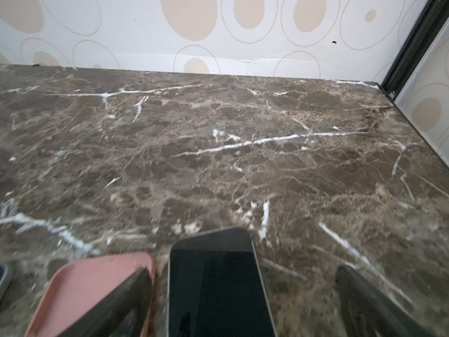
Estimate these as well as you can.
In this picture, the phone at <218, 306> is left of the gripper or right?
That's left.
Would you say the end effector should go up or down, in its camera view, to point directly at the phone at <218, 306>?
The answer is down.
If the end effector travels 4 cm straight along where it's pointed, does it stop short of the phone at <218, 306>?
No
